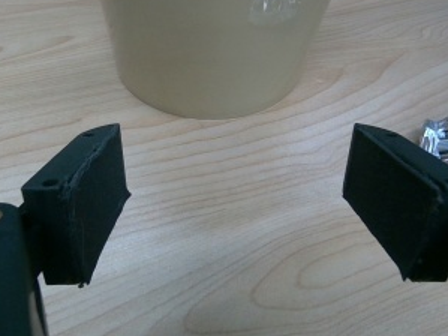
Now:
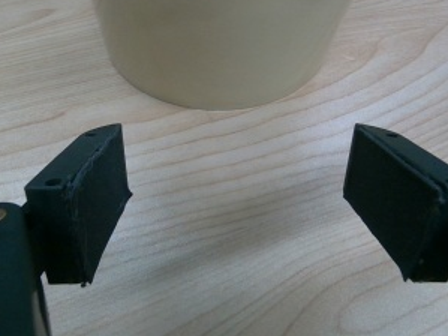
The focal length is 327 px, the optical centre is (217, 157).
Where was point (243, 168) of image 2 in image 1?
[227, 164]
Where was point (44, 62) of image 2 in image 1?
[64, 78]
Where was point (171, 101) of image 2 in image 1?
[170, 111]
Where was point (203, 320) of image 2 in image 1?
[191, 276]
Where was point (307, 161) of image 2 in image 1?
[280, 160]
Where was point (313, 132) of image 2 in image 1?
[286, 138]
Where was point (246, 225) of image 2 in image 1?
[228, 207]
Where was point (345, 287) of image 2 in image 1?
[305, 254]
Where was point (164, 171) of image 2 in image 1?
[162, 165]
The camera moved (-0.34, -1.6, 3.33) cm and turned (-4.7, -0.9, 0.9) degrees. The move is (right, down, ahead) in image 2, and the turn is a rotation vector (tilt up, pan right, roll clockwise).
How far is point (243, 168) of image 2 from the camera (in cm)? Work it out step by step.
In image 1: (227, 164)
Lens distortion: small
With the camera's turn undone = (227, 164) rotated by (4.7, 0.9, -0.9) degrees = (232, 137)
Disparity in y = 137 - 168 = -31 px
Pixels from centre = 137 - 157 = -20 px
Depth = (focal length * move down - pixels from centre * move ahead) / disparity = (327 * (-1.6) - (-20) * 3.33) / (-31) = (-523.2 - (-66.6)) / (-31) = -456.6 / (-31) = 14.7 cm
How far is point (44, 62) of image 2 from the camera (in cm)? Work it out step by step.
In image 1: (64, 78)
Lens distortion: small
With the camera's turn undone = (64, 78) rotated by (4.7, 0.9, -0.9) degrees = (65, 52)
Disparity in x = 65 - 44 = 21 px
Pixels from centre = 65 - 217 = -152 px
Depth = (focal length * move right - pixels from centre * move ahead) / disparity = (327 * (-0.34) - (-152) * 3.33) / 21 = (-111.18 - (-506.16)) / 21 = 394.98 / 21 = 18.8 cm
